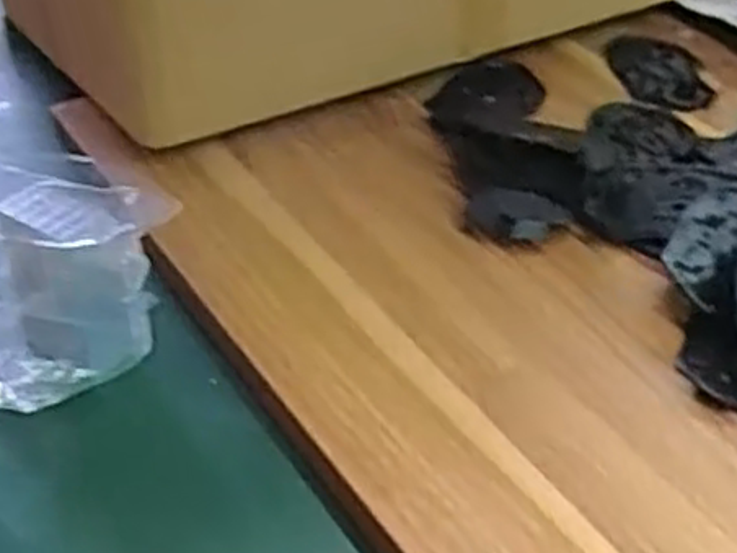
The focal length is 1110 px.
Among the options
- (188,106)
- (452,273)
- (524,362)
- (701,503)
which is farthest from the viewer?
(188,106)

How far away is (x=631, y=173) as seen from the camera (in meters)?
0.759

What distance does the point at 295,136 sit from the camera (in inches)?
32.89

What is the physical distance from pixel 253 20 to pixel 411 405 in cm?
70.8

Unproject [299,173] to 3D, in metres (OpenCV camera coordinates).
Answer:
(-0.052, -0.076, 0.823)

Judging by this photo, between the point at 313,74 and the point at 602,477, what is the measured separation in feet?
2.637

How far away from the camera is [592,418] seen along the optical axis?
62.0 cm

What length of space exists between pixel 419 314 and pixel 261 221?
4.93 inches

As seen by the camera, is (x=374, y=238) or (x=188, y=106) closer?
(x=374, y=238)

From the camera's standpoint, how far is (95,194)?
0.603 m

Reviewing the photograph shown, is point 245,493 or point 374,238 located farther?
point 374,238

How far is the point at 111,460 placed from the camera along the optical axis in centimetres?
62.5

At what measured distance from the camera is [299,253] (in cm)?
72.5

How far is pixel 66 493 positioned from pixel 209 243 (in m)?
0.196

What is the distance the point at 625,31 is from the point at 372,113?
0.251 m

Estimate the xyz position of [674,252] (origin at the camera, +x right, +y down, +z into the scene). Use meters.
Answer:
(0.187, -0.015, 0.692)

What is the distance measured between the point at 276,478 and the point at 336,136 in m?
0.310

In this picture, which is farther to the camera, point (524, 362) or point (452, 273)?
point (452, 273)

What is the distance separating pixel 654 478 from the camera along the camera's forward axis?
0.593 meters

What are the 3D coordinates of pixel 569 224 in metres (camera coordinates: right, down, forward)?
(0.132, -0.034, 0.738)

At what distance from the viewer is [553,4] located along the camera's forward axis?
1.055 metres

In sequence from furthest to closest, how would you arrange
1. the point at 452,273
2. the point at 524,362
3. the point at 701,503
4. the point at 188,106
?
the point at 188,106
the point at 452,273
the point at 524,362
the point at 701,503

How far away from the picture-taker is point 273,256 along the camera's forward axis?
721 millimetres
